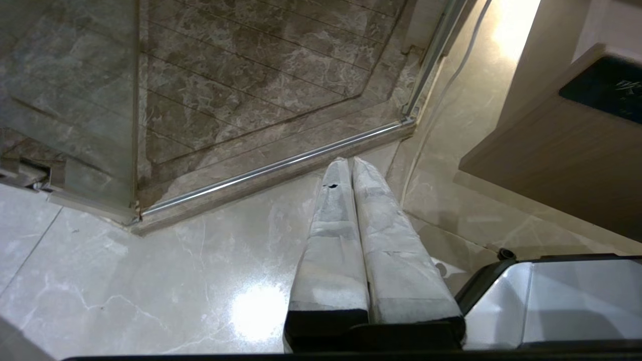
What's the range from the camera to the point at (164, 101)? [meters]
0.605 meters
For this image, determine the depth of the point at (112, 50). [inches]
24.8 inches
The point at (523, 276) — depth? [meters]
0.322 meters
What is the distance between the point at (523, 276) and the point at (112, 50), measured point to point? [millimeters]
757 millimeters
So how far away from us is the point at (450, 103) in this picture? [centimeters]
63.6 centimeters
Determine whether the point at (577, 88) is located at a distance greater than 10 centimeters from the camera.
Yes
